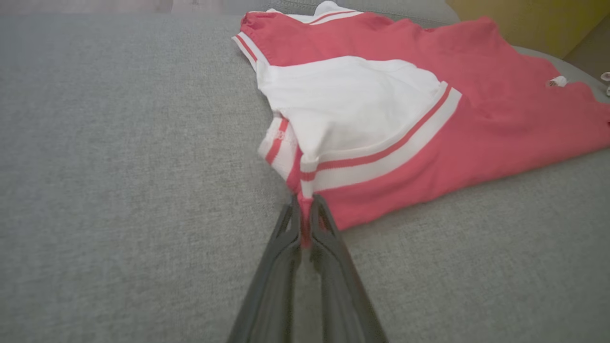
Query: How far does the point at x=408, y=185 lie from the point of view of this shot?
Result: 12.7cm
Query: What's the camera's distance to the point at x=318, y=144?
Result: 10.1cm
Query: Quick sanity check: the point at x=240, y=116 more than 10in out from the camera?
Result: no
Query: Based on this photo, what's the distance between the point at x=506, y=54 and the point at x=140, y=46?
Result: 41.8cm
